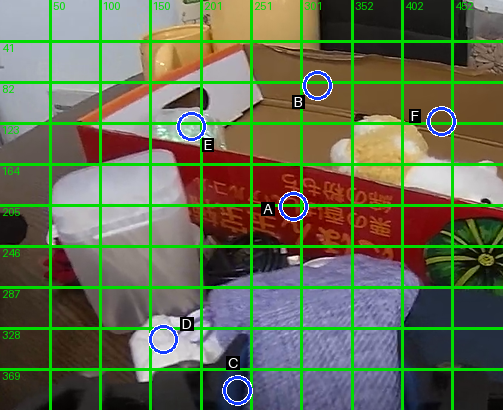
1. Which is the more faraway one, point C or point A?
The farther one is point A.
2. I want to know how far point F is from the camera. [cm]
That's 39.5 centimetres.
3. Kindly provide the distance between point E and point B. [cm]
approx 18.3 centimetres
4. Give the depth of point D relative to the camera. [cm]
About 18.5 centimetres.
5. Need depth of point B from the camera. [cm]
It's 44.9 centimetres away.
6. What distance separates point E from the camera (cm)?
31.9 centimetres or so.
